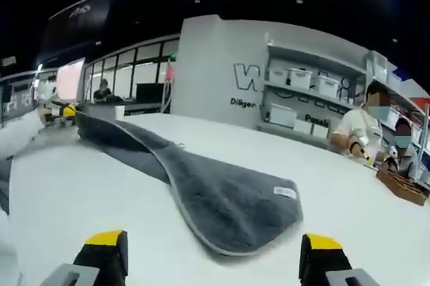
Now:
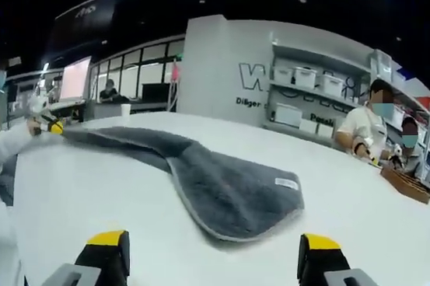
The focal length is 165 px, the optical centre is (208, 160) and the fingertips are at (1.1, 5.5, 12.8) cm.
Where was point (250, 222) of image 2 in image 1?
[250, 237]
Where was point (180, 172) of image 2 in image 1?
[179, 182]
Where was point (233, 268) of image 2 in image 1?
[234, 282]
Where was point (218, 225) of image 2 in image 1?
[218, 240]
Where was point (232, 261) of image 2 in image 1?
[232, 275]
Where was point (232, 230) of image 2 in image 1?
[232, 244]
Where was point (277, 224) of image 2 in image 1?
[276, 238]
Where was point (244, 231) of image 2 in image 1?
[244, 245]
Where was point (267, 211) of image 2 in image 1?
[267, 225]
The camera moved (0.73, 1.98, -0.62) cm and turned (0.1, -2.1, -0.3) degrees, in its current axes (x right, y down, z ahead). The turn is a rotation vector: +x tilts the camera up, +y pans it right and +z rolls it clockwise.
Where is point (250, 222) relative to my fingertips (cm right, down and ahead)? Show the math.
Same point in image 1: (250, 237)
Lens distortion: too large to triangulate
Depth by eye: about 20.1 cm
Right of the camera: about 5.6 cm
Down from the camera: about 8.2 cm
Offset = (right, down, depth) - fingertips = (5.6, 8.2, 20.1) - (1.1, 5.5, 12.8) = (4.5, 2.7, 7.3) cm
Is that point where the fingertips would close? no
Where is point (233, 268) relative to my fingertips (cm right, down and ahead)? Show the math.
Same point in image 1: (234, 282)
Lens distortion: too large to triangulate
Depth by eye: about 14.2 cm
Right of the camera: about 2.6 cm
Down from the camera: about 11.2 cm
Offset = (right, down, depth) - fingertips = (2.6, 11.2, 14.2) - (1.1, 5.5, 12.8) = (1.5, 5.7, 1.4) cm
Is that point where the fingertips would close? no
